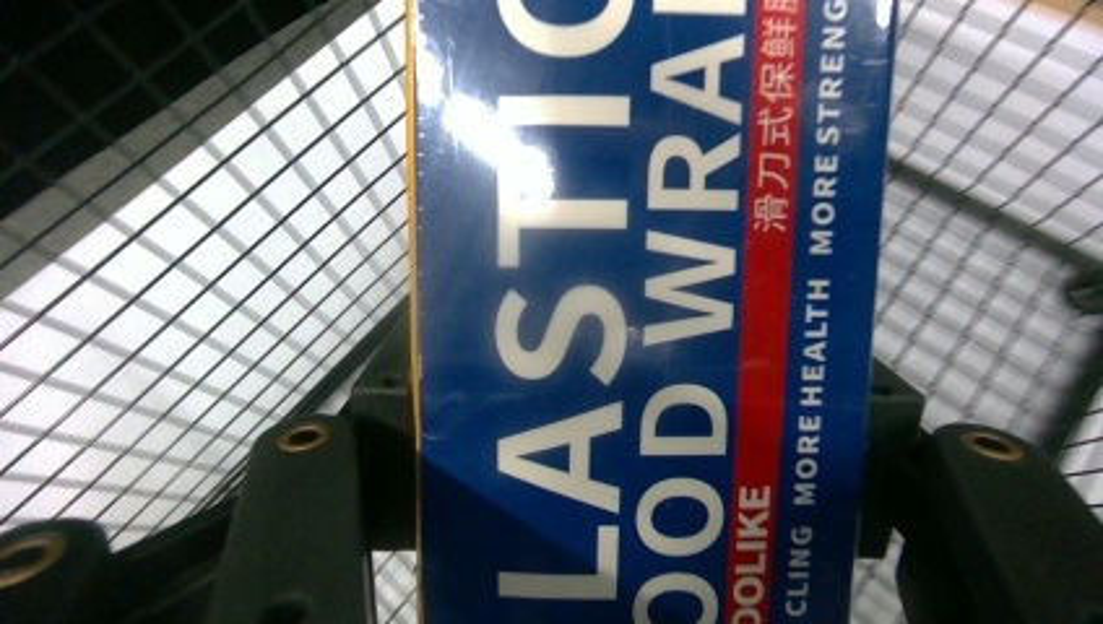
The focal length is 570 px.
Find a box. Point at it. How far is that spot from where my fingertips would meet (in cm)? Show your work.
Where the fingertips would meet: pixel (594, 355), depth ~ 11.2 cm
Box: pixel (651, 261), depth ~ 5.4 cm
Ahead = object depth - fingertip depth = 5.4 - 11.2 = -5.8 cm
Right of the fingertips ~ 0.1 cm
Down from the fingertips ~ -1.3 cm
Straight-line distance = sqrt(ahead**2 + right**2 + down**2) = sqrt((-5.8)**2 + 0.1**2 + (-1.3)**2) = 5.9 cm
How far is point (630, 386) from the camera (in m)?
0.056
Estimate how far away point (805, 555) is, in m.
0.059
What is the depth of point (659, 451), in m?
0.057
